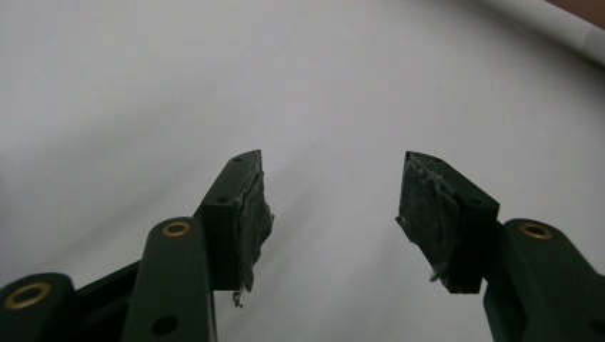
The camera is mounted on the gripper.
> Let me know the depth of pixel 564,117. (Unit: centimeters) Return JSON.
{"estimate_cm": 23.2}
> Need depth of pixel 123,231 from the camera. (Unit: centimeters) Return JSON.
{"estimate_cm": 12.8}
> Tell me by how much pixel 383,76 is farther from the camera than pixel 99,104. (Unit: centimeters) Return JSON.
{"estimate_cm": 5.6}
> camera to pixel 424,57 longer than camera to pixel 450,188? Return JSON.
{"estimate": true}
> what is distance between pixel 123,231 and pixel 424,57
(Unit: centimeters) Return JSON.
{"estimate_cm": 22.1}
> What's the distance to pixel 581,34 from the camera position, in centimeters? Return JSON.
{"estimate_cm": 29.8}
